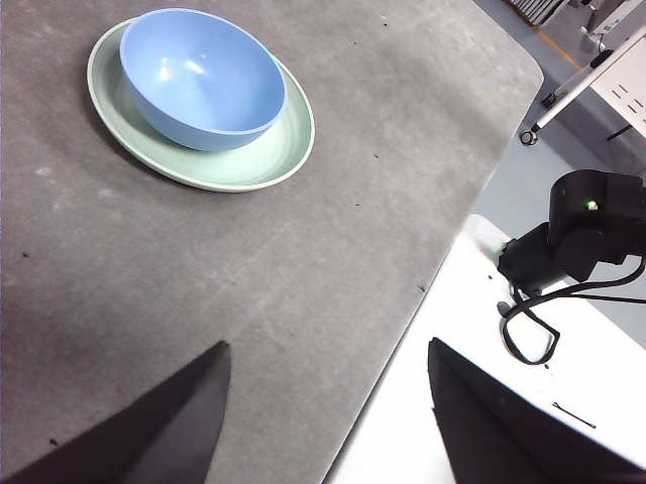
(1) Should the blue bowl at (205, 83) be moved right or left so that it lands in the horizontal middle of the photo?
Solution: right
(2) On which side of the green plate at (256, 165) does the gripper appear in the picture, right or left?
Solution: right
(3) To get to the blue bowl at (205, 83), what vertical direction in the photo does the green plate at (256, 165) need to move in?
Solution: up
